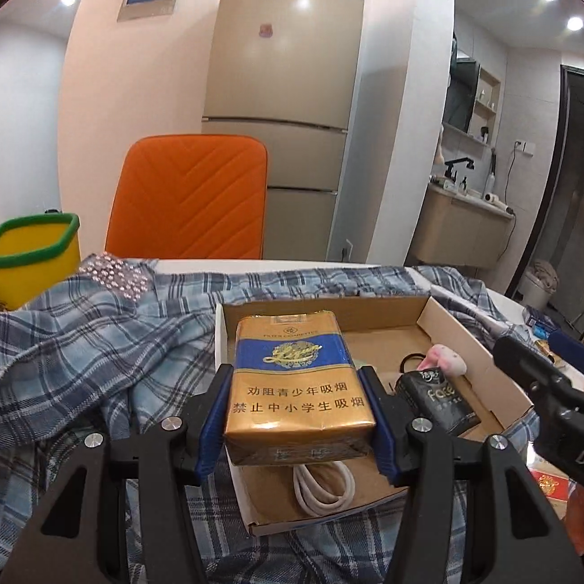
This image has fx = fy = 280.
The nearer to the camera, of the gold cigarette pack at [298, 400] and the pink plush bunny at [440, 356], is the gold cigarette pack.
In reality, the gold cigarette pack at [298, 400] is forty-eight millimetres wide.
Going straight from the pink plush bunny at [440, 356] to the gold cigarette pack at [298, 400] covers two hundred millimetres.
